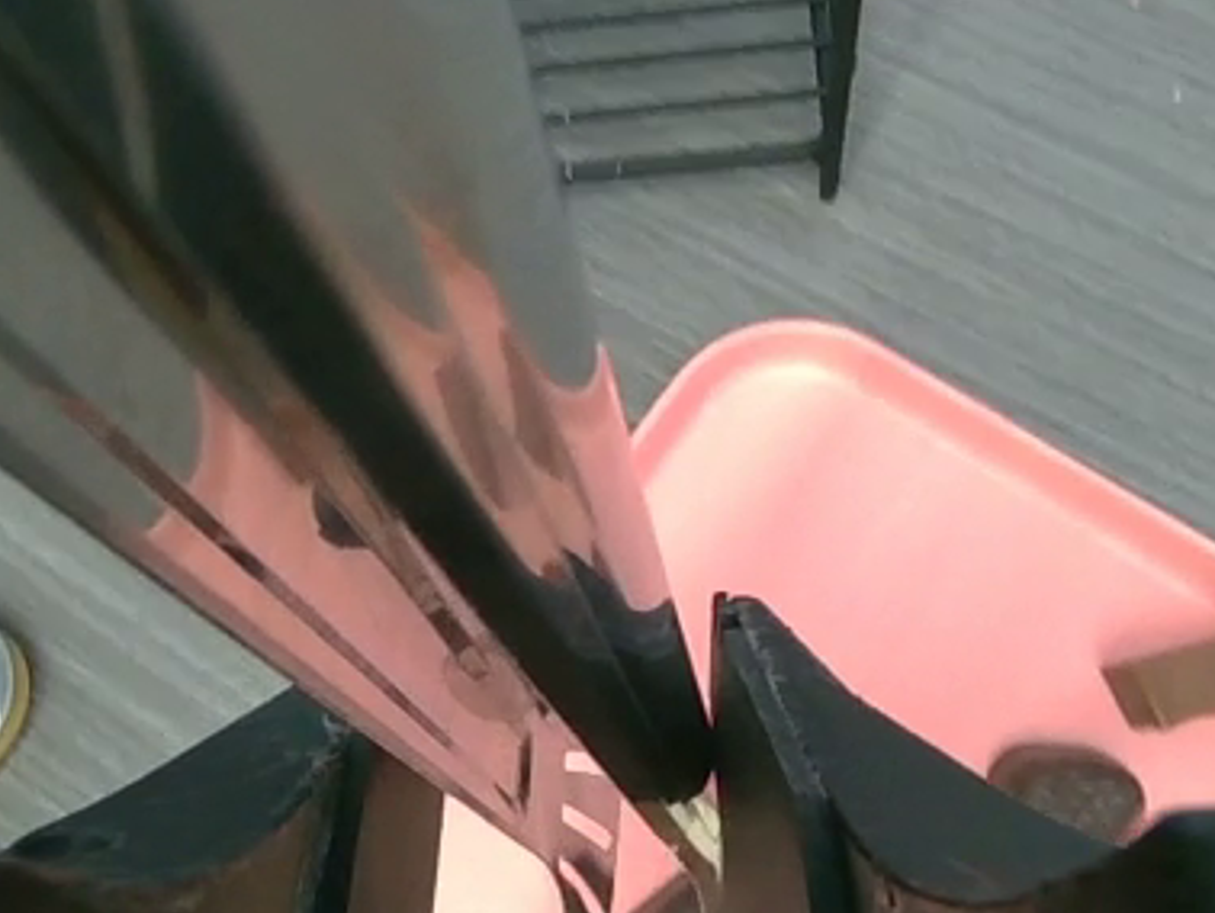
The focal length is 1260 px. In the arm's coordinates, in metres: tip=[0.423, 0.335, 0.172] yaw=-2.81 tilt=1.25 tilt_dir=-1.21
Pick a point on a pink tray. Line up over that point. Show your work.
Pink tray: at (924, 541)
Going straight down, the gripper lands at: (582, 626)
Offset right in the image ~ 0.063 m
Offset up in the image ~ 0.057 m
Image right, in the arm's axes = (cos(yaw), sin(yaw)) = (cos(-2.81), sin(-2.81)) = (-0.946, -0.326)
Image up, in the arm's axes = (-sin(yaw), cos(yaw)) = (0.326, -0.946)
Move = offset right * image right + offset up * image up = 0.063 * (-0.946, -0.326) + 0.057 * (0.326, -0.946) = (-0.041, -0.074) m
Target = tip + move = (0.423, 0.335) + (-0.041, -0.074) = (0.382, 0.261) m
Distance to move = sqrt((-0.041)**2 + (-0.074)**2) = 0.085 m
Lined up to begin with (within 0.02 m)? 0.085 >= 0.02, so no
